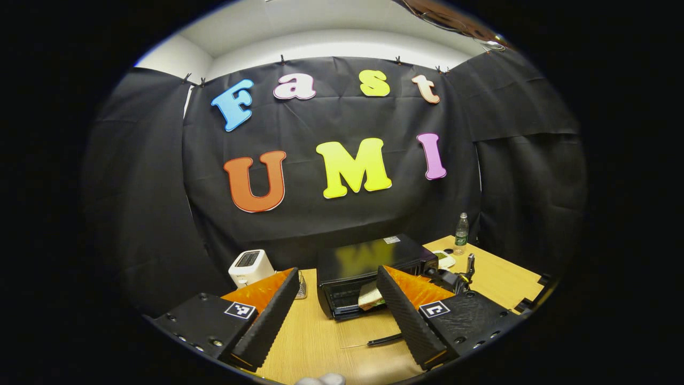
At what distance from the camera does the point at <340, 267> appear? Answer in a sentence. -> Relative to the camera, the point at <340, 267> sits at a depth of 40.3 cm.
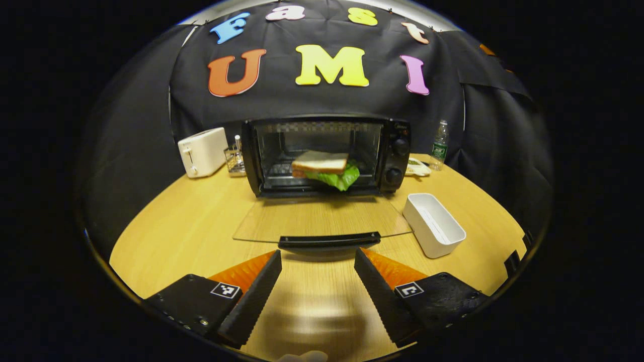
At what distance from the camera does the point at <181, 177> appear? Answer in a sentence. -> Relative to the camera, the point at <181, 177> sits at a depth of 44.4 cm.
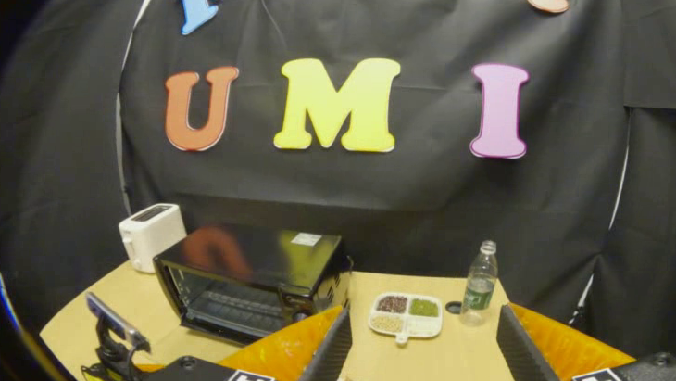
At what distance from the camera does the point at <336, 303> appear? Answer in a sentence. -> Relative to the camera, the point at <336, 303> sits at a depth of 56.2 cm.
